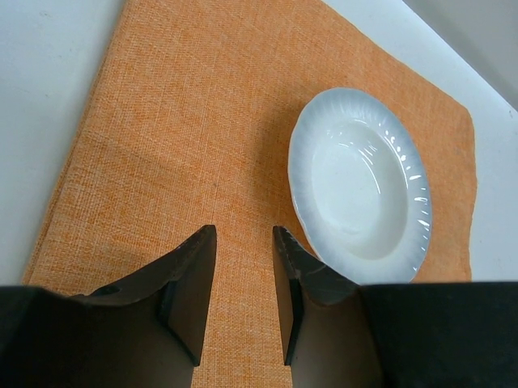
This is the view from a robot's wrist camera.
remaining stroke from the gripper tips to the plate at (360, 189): 11.9 cm
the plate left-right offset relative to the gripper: 10.3 cm right
